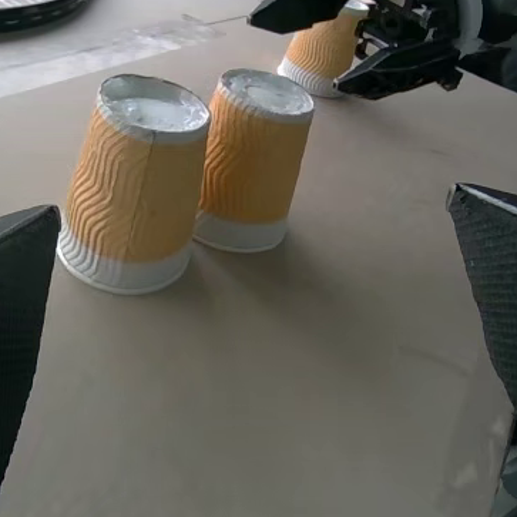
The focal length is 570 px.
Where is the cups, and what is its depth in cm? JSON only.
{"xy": [136, 183], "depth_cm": 24.4}
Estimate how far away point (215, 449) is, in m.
0.211
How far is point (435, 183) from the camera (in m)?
0.443
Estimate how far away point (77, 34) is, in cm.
50.3
